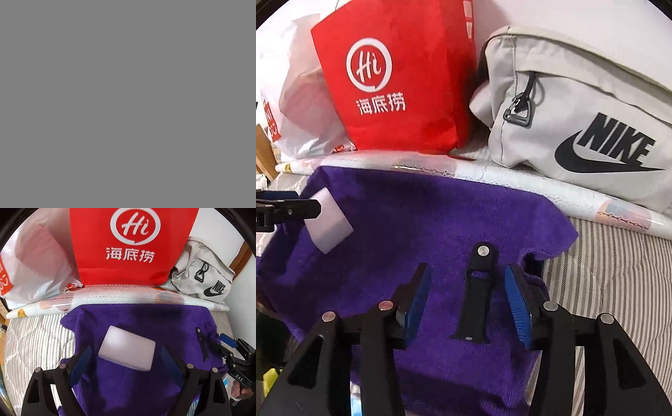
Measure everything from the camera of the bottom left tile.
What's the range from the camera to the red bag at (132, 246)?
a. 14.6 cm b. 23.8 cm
a
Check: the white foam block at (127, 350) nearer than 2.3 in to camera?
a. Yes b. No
b
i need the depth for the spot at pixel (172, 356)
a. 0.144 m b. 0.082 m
b
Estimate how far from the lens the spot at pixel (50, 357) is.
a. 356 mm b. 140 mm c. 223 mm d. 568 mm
b
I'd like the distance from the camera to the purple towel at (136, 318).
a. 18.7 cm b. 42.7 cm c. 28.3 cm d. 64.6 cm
a
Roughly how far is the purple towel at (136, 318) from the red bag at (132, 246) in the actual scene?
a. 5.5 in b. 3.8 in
a
